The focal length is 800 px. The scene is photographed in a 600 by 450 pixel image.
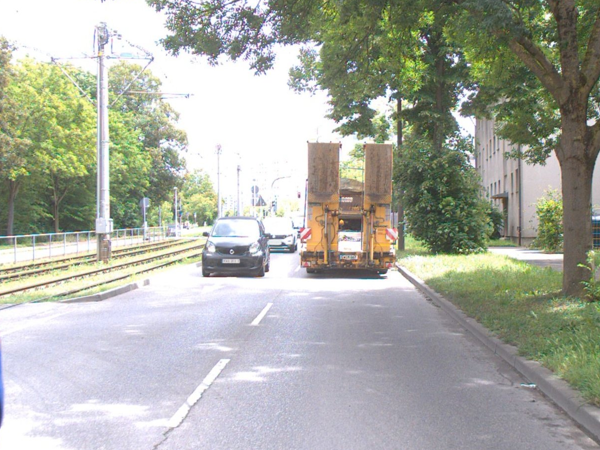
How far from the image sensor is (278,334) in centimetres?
1097

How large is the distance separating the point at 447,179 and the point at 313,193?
995 cm

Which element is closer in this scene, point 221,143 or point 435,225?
point 435,225

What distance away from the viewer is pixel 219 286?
18299 millimetres

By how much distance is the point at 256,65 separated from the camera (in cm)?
1456

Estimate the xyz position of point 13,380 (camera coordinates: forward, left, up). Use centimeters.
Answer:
(471, 163, -84)

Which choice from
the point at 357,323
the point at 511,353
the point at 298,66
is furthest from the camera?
the point at 298,66

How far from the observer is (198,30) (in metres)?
13.7

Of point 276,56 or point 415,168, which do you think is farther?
point 415,168

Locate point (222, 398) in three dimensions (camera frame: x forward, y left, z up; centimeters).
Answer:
(704, 67, -143)

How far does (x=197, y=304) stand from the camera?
576 inches

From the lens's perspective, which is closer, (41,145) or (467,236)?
(467,236)

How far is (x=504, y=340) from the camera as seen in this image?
31.2 ft

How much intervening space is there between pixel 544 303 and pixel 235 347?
497 centimetres

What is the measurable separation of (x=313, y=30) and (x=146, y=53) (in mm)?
14410

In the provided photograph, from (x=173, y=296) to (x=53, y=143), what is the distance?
38501 mm

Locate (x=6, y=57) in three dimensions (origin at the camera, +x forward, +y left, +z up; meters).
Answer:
(45.83, 16.28, 8.86)

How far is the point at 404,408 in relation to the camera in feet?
21.8

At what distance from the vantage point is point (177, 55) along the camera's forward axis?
1368 centimetres

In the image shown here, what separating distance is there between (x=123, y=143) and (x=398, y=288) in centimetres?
5907

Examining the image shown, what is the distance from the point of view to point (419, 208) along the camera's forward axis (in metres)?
29.1

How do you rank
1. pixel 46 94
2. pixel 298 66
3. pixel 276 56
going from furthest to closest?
pixel 46 94 → pixel 298 66 → pixel 276 56

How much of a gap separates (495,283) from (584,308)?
434 centimetres
